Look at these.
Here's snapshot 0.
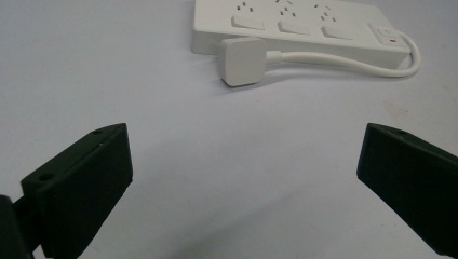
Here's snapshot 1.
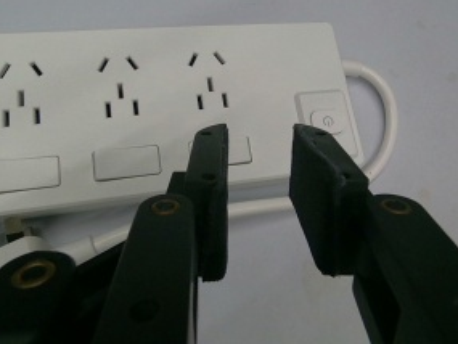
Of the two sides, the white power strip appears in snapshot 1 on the left.
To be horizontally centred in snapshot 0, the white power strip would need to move left.
